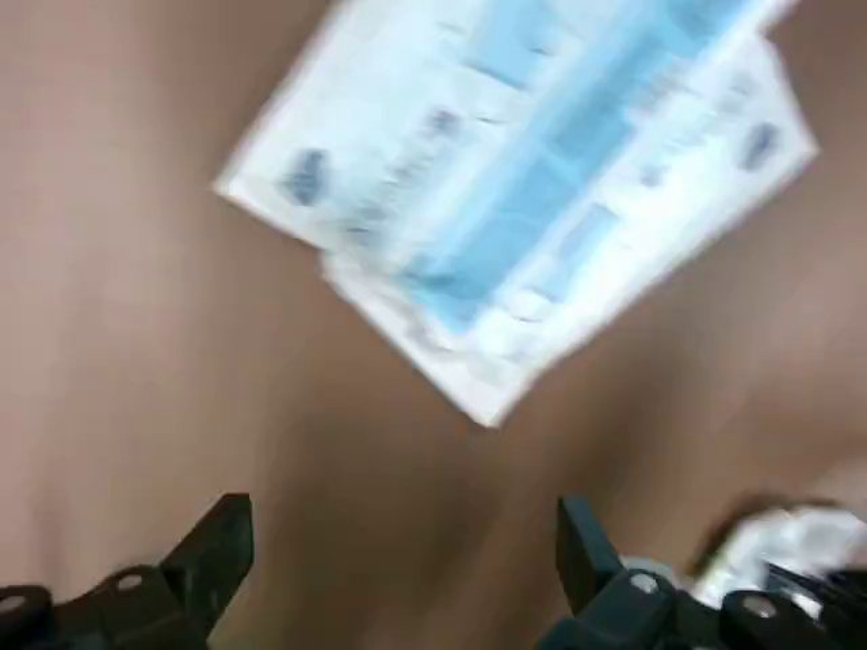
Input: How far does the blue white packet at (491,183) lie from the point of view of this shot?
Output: 0.251m.
